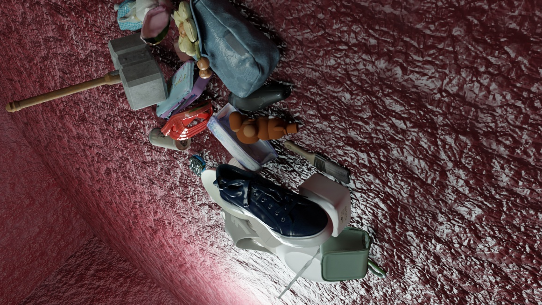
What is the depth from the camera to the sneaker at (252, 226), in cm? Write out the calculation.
Edges: (235, 158), (267, 248)
Real size across the view ~ 22.6 cm
Size in pixels = sqrt((267 - 235)**2 + (248 - 158)**2) = 96 px
Focal length ~ 430 px
Depth = focal length * real size / size in pixels = 430 * 22.6 / 96 = 101.2 cm
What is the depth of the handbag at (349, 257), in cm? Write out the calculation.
Edges: (346, 226), (346, 280)
Real size across the view ~ 11.4 cm
Size in pixels = 280 - 226 = 54 px
Depth = focal length * real size / size in pixels = 430 * 11.4 / 54 = 90.8 cm
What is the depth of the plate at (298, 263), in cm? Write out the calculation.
Edges: (277, 251), (333, 282)
Real size across the view ~ 16.8 cm
Size in pixels = sqrt((333 - 277)**2 + (282 - 251)**2) = 64 px
Depth = focal length * real size / size in pixels = 430 * 16.8 / 64 = 112.9 cm
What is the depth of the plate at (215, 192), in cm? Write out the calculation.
Edges: (206, 169), (241, 218)
Real size across the view ~ 16.6 cm
Size in pixels = sqrt((241 - 206)**2 + (218 - 169)**2) = 60 px
Depth = focal length * real size / size in pixels = 430 * 16.6 / 60 = 119.0 cm
